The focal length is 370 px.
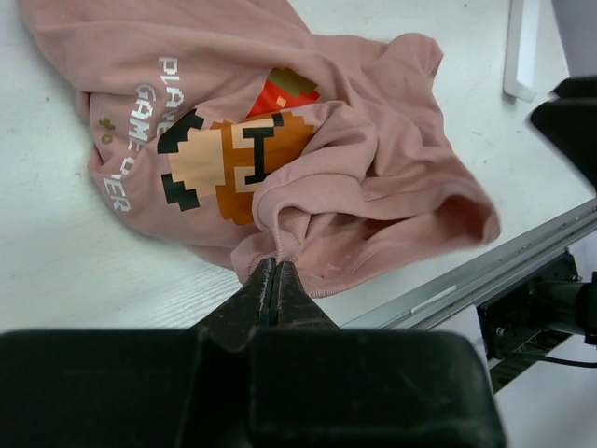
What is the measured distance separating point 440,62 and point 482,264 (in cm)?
24.0

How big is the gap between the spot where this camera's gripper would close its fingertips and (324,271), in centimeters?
6.4

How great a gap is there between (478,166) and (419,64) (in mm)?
159

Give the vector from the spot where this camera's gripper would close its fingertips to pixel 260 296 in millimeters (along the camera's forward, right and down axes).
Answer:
(-47, -3, 3)

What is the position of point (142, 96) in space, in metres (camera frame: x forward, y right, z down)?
(0.238, -0.098, -0.086)

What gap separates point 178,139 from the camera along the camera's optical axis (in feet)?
0.80

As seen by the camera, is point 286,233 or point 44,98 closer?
point 286,233

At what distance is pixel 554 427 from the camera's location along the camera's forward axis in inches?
19.31

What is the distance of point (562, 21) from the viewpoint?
1.913 feet

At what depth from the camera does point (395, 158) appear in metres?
0.26

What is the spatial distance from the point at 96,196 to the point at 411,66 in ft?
1.01

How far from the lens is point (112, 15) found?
234 mm

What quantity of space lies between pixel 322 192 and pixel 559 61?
0.56m

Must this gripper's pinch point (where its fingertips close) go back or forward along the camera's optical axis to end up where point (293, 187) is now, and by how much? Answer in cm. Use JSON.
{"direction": "forward", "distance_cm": 3.7}

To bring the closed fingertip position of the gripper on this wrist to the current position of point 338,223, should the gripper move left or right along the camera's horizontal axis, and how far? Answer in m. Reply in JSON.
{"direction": "right", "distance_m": 0.033}

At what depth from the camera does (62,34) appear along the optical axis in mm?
219

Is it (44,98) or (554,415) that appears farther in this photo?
(554,415)

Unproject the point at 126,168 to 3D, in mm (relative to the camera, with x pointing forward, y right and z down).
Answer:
(248, -113, -40)

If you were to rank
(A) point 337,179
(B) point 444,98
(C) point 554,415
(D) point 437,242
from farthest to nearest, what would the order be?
(C) point 554,415 > (B) point 444,98 > (D) point 437,242 > (A) point 337,179

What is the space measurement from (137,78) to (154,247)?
0.12m

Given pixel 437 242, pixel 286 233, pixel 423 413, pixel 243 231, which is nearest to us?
pixel 423 413

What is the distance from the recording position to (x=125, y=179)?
240 millimetres

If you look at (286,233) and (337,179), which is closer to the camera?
(286,233)

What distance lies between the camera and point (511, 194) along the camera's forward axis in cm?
47.1

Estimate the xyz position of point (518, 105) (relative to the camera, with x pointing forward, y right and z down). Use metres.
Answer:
(0.487, 0.305, -0.163)

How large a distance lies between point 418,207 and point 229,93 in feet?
0.52

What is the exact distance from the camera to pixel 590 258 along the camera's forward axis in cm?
54.2
